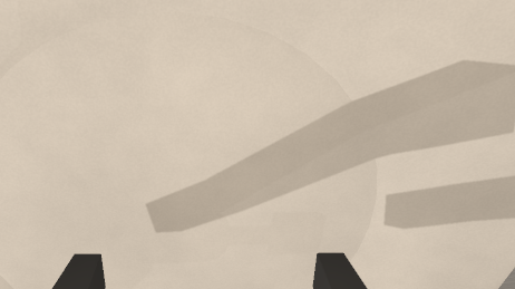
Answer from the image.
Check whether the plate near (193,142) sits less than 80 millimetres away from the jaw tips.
yes
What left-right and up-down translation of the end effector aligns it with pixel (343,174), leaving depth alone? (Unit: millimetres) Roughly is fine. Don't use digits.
right by forty-nine millimetres, up by twenty-eight millimetres
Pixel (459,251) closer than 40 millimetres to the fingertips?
no
